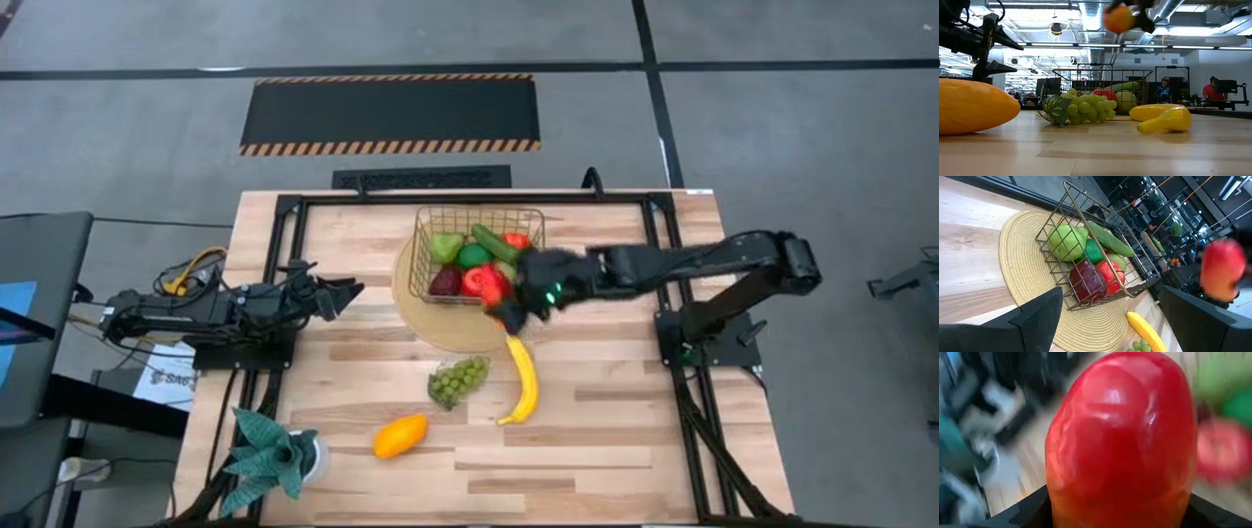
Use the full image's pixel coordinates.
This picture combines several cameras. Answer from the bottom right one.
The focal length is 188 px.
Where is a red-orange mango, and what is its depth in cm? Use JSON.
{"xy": [1123, 453], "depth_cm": 6.7}
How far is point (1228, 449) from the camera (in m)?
0.219
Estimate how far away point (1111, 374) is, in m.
0.071
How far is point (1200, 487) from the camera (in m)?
0.281
